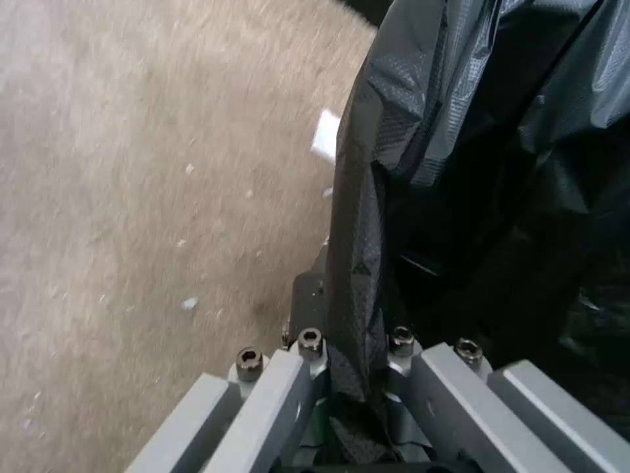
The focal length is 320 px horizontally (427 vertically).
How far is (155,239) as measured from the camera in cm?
32.3

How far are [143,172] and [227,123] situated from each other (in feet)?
0.335

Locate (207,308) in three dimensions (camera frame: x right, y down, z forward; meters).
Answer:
(-0.110, 0.052, 0.325)

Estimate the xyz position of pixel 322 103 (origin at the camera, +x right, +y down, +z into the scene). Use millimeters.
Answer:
(10, -139, 434)

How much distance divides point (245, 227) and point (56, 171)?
0.607 ft

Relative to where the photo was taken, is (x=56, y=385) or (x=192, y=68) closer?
(x=56, y=385)

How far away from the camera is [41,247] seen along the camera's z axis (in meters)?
0.290

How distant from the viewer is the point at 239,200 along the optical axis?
0.362m

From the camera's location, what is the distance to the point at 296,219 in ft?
1.250

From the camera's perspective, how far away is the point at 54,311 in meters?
0.282

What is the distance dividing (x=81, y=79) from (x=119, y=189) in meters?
0.102

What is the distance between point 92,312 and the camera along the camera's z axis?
292mm

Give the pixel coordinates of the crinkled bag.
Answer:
[472,163]

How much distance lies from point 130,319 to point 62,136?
0.512ft

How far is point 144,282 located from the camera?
0.311 m

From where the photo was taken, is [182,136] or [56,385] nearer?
[56,385]

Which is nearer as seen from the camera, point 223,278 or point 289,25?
point 223,278

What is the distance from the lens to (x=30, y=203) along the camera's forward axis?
0.295m
